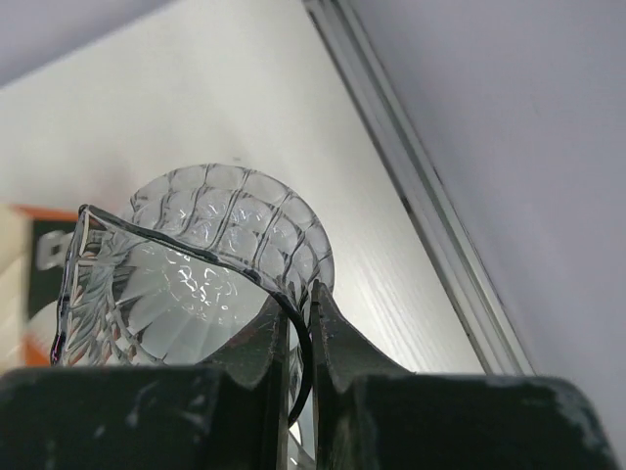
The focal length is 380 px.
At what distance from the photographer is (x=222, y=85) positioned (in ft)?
1.184

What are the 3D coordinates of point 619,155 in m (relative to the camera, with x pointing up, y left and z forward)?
(0.038, -0.139, 0.172)

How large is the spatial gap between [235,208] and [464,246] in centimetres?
27.2

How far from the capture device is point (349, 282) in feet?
1.197

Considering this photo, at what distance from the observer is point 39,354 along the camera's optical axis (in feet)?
0.951

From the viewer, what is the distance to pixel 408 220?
36.5 centimetres

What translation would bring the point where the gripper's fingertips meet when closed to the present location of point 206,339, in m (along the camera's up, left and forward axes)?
(-0.024, 0.043, 0.019)

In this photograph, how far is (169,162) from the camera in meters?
0.363

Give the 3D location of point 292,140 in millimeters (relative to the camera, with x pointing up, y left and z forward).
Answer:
(92, 19, 362)

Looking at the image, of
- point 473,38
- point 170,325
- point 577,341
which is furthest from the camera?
point 577,341

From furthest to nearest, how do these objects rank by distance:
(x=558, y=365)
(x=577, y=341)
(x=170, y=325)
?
1. (x=558, y=365)
2. (x=577, y=341)
3. (x=170, y=325)

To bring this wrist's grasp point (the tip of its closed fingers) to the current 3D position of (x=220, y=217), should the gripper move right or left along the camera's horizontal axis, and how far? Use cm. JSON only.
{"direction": "left", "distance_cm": 3.7}

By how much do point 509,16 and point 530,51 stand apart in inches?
0.81

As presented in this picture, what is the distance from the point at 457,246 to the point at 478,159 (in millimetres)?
111

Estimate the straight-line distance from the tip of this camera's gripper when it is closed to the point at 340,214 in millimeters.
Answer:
220

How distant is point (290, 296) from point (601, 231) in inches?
7.30

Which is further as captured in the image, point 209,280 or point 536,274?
point 536,274

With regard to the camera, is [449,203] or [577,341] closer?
[577,341]

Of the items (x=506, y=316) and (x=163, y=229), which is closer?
(x=163, y=229)

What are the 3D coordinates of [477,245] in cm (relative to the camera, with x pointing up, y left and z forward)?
(-0.7, -16.0, 36.9)

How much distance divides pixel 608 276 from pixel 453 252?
0.158 meters

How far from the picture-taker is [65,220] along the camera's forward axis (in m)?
0.313

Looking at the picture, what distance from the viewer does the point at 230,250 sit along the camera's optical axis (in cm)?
16.6

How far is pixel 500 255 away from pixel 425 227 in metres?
0.070

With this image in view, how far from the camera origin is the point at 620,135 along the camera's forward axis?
0.166 metres

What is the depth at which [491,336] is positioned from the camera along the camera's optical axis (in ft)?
1.205

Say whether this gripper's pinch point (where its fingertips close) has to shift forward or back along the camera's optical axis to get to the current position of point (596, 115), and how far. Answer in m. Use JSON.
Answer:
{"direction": "forward", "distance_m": 0.022}
